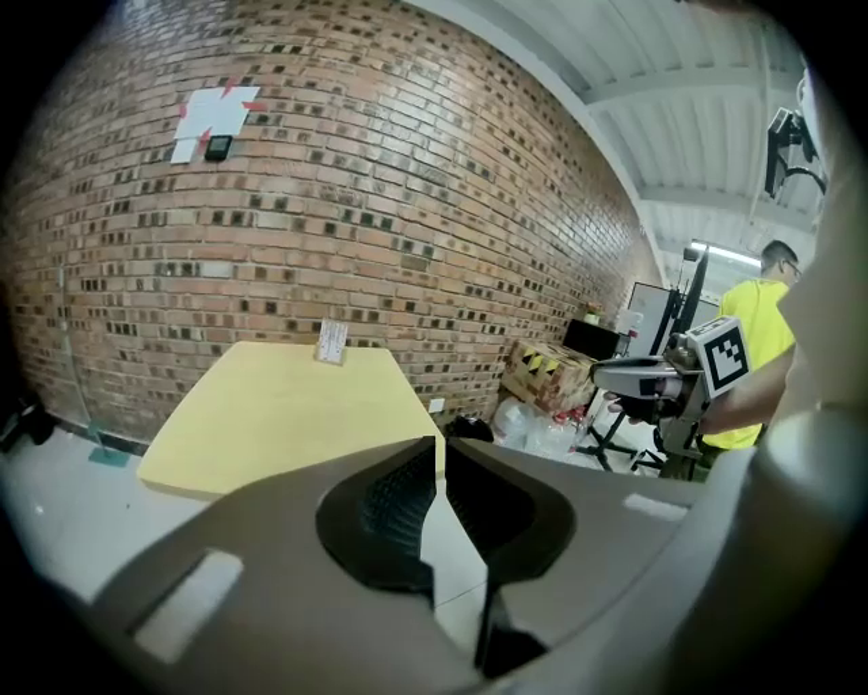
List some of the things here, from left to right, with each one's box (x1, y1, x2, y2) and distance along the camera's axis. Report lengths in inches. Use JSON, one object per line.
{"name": "clear plastic bag", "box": [492, 396, 536, 451], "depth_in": 46.7}
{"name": "cardboard box", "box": [502, 339, 594, 415], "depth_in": 39.0}
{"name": "clear plastic bag", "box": [525, 415, 576, 460], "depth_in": 45.6}

